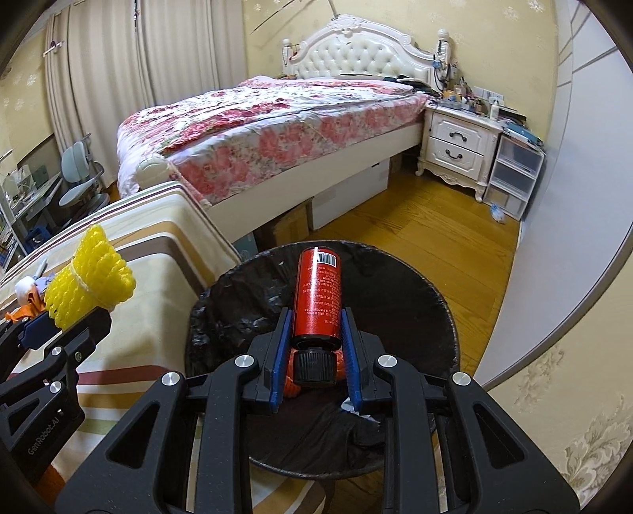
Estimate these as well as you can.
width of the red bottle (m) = 0.021
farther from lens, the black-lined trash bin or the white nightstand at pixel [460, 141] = white nightstand
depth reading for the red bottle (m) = 0.115
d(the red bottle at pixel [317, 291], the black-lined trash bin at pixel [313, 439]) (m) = 0.196
